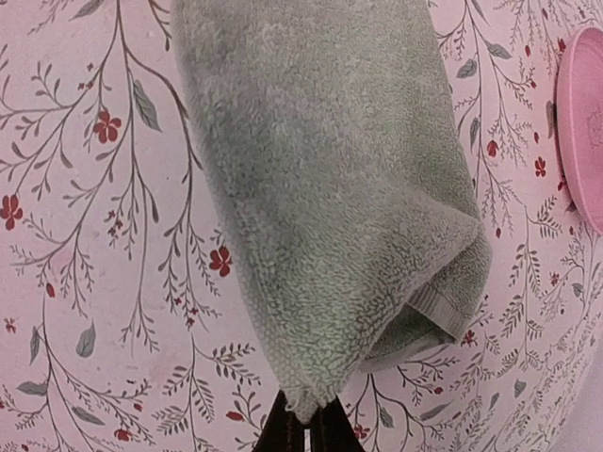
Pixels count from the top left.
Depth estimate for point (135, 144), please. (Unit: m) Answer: 0.135 m
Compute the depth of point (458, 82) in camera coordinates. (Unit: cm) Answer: 17.0 cm
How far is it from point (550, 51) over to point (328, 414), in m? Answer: 0.305 m
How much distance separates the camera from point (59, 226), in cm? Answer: 13.1 cm
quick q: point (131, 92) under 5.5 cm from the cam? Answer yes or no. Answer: no
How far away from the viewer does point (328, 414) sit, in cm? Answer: 6.9 cm
